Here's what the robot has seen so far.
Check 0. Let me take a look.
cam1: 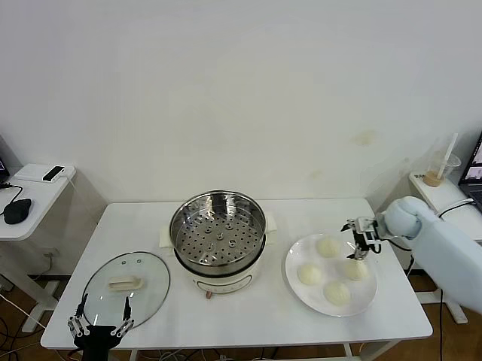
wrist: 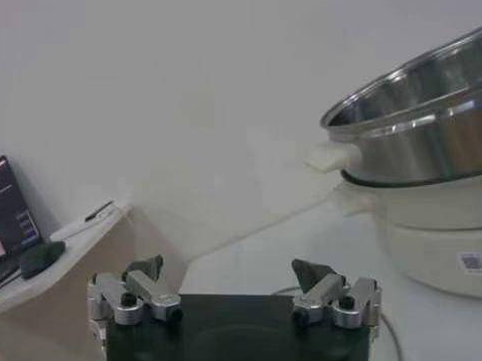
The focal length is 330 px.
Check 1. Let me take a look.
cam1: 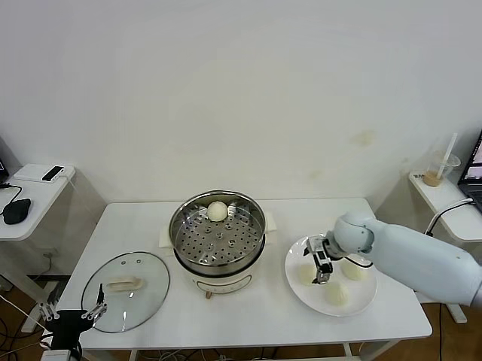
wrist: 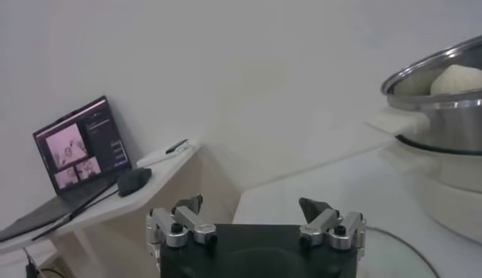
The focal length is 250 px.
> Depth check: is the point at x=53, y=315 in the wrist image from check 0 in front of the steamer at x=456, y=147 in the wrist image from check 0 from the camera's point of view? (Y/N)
N.
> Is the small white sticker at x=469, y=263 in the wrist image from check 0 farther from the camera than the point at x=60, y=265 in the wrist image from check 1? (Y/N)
N.
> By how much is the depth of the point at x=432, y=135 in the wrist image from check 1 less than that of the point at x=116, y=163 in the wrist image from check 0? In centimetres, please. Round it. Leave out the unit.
47
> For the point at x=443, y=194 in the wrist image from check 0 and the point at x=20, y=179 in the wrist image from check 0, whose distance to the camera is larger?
point at x=20, y=179 in the wrist image from check 0
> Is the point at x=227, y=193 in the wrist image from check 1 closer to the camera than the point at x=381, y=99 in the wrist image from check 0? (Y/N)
N.
